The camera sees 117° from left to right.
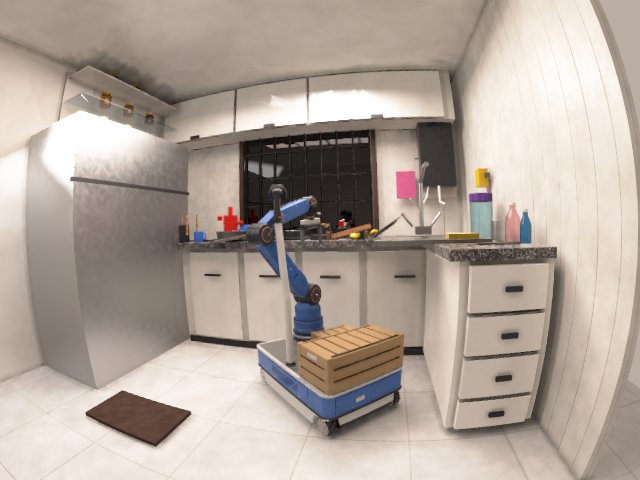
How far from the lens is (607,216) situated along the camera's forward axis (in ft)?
2.654

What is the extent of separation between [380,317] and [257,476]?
5.053 feet

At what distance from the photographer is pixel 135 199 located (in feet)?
6.931

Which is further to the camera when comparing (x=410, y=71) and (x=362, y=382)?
(x=410, y=71)

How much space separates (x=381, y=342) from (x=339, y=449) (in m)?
0.573

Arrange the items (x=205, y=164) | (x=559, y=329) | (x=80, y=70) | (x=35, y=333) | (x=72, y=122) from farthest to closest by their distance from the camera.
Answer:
1. (x=205, y=164)
2. (x=80, y=70)
3. (x=35, y=333)
4. (x=72, y=122)
5. (x=559, y=329)

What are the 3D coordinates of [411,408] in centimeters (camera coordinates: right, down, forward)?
(52.0, 95.7, 155.9)

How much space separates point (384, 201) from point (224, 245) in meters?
1.687

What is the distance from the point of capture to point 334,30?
2108 millimetres

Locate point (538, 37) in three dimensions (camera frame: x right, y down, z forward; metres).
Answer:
(1.087, -1.008, 1.066)

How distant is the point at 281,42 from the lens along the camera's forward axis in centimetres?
226.4

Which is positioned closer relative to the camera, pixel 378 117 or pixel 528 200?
pixel 528 200

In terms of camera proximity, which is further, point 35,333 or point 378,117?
point 378,117

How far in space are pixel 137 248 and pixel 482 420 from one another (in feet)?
8.224

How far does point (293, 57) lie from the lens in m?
2.537

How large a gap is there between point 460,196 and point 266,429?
280.2 centimetres

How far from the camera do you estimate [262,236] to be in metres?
1.624

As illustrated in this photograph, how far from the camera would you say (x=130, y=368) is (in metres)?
1.933

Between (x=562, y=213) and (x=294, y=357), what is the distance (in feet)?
5.366

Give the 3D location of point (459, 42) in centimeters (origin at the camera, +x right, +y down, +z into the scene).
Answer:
(119.4, -169.0, 213.8)

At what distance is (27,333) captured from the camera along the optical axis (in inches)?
63.63

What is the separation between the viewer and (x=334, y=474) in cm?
107.2

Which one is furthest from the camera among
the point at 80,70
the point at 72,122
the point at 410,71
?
the point at 410,71
